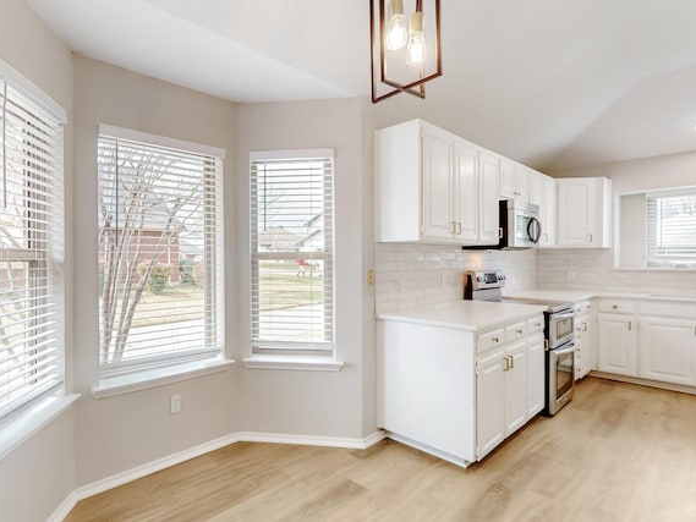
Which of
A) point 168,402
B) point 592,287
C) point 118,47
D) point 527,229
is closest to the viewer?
point 118,47

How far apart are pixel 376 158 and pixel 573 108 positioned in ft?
7.53

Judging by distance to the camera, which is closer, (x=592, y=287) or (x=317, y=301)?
(x=317, y=301)

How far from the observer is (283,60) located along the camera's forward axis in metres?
2.17

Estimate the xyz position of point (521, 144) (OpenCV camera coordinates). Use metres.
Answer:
(1.81, -1.21, 4.00)

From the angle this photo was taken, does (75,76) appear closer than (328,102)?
Yes

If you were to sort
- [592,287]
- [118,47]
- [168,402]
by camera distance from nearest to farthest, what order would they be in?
[118,47] → [168,402] → [592,287]

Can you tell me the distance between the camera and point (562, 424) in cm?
304

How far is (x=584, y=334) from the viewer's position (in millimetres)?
4016

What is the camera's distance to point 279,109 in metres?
2.71

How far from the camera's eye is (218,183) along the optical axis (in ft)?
8.75

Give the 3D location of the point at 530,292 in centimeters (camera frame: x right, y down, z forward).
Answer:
(211, 37, 444)

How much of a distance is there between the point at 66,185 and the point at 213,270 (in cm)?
96

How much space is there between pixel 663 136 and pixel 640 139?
0.63 feet

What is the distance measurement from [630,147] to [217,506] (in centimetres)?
509

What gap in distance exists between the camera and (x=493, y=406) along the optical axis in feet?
8.24

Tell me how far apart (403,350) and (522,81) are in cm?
234

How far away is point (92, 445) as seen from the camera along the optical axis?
7.02ft

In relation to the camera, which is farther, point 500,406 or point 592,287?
point 592,287

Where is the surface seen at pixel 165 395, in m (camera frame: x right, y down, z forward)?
(-1.15, 0.85, 2.41)

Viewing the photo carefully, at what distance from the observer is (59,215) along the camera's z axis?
2.00m

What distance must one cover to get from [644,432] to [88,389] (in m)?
3.83

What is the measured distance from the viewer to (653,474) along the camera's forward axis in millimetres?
2341
